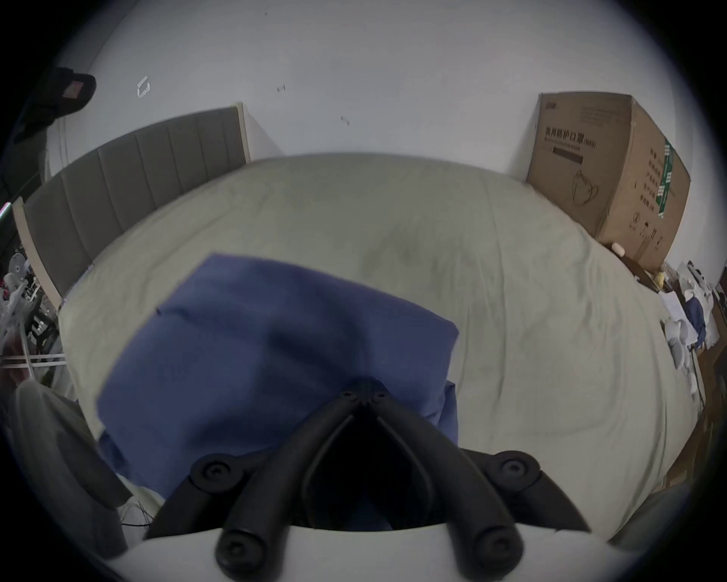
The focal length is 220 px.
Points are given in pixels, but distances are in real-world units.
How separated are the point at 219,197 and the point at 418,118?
0.880 m

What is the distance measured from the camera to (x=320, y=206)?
0.355 m

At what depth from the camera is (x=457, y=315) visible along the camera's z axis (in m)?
0.179

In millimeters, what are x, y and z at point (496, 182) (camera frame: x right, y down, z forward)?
(479, -392, 611)

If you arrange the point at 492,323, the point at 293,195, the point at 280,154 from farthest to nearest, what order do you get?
the point at 280,154 > the point at 293,195 > the point at 492,323

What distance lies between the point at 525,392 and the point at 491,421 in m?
0.040

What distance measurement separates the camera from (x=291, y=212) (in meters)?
0.342

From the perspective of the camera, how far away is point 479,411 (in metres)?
0.117

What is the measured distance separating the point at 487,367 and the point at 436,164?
833mm

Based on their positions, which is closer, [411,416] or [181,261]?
[411,416]

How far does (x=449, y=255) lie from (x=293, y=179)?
0.485 meters

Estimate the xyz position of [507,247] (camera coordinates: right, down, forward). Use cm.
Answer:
(21.4, -6.5, 26.9)

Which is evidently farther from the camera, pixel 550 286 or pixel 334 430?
pixel 550 286

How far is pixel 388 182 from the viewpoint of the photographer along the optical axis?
0.476m

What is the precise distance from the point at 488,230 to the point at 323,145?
3.209 feet

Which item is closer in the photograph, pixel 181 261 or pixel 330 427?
pixel 330 427

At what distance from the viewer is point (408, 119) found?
0.766 m

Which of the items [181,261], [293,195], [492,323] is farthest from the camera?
[293,195]

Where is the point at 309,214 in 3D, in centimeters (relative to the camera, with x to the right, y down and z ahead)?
(-8.9, -12.6, 33.2)

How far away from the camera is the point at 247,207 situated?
0.378 m

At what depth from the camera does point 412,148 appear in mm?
859

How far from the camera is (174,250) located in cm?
27.5

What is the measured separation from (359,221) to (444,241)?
12.6 cm
